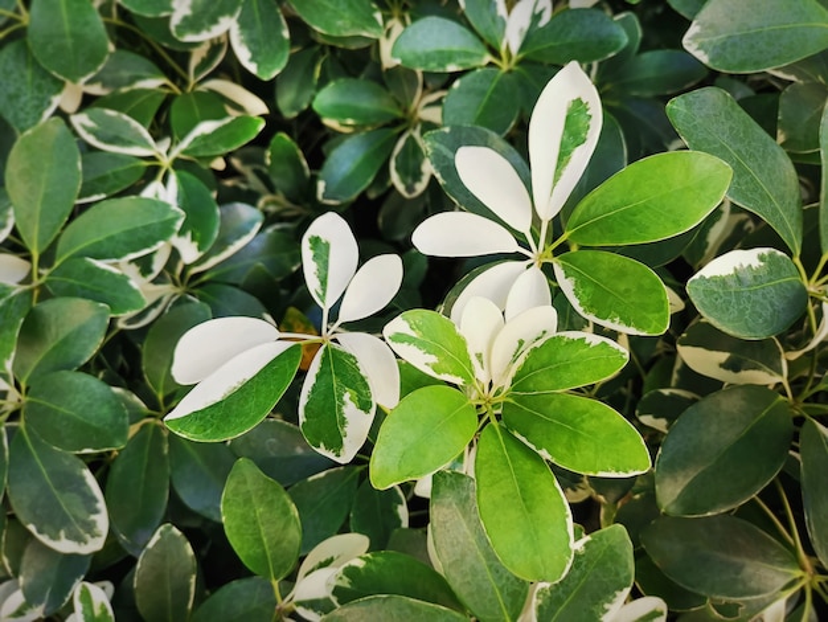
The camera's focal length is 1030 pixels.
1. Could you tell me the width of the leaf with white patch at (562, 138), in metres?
My estimate is 0.034 metres.
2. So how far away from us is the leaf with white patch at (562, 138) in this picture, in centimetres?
51.5 centimetres or so.
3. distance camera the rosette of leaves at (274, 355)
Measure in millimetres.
About 506 millimetres.
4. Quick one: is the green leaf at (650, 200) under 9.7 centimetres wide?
yes
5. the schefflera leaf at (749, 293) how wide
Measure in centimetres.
Looks like 4.3 centimetres.
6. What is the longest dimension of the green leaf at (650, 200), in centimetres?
Estimated 8.5 centimetres.
